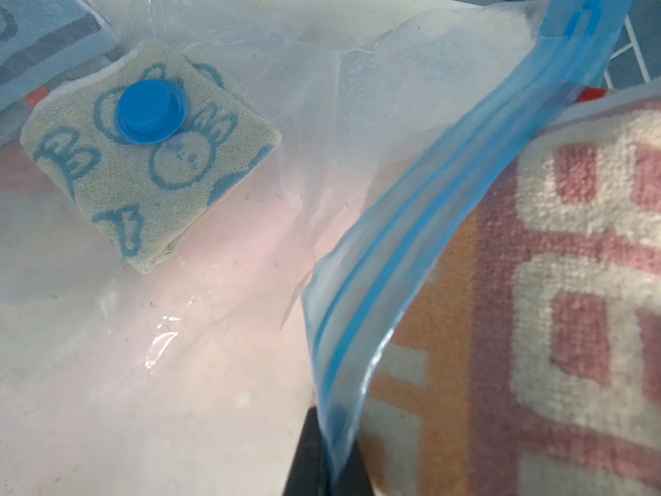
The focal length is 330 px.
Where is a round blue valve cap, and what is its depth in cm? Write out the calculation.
Location: (150, 113)
Edges: (151, 79), (151, 143)
Size in pixels = 143 - 79 = 64 px
True size ≈ 4.4 cm
Depth = focal length * true size / size in pixels = 330 * 4.4 / 64 = 22.7 cm
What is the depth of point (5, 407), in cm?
20.5
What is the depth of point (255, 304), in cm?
27.7
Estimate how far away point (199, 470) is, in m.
0.239
